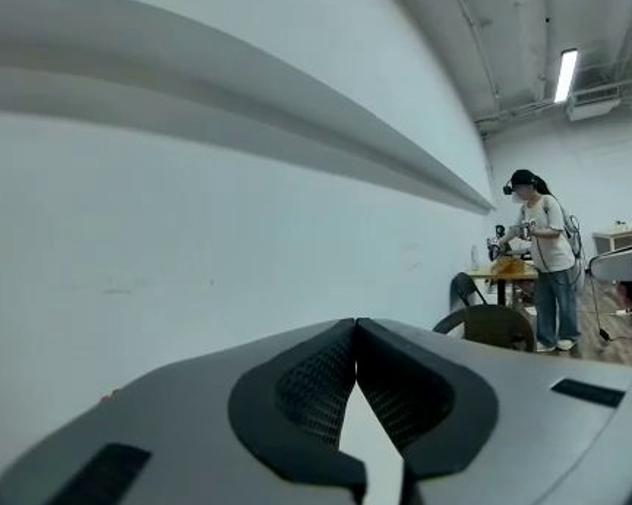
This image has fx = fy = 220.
The camera sees the spot at (322, 215) at a depth of 25.2 inches.
Measured from the camera, the spot at (448, 79) is 65.7 inches away.
Along the camera's viewing axis, the spot at (498, 315) is 38.3 inches out.
